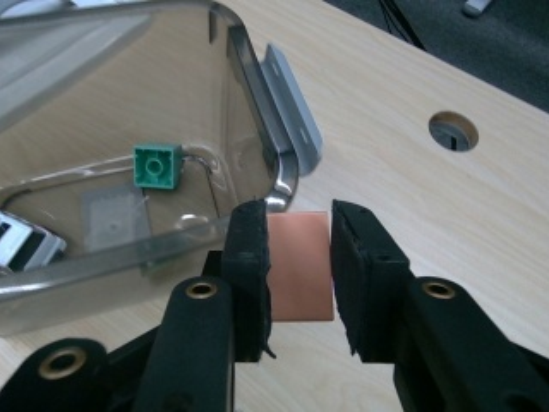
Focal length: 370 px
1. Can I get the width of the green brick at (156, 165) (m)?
0.036m
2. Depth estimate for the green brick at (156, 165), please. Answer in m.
0.303m
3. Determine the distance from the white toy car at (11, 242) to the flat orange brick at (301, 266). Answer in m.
0.224m
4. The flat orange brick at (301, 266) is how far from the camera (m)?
0.104m
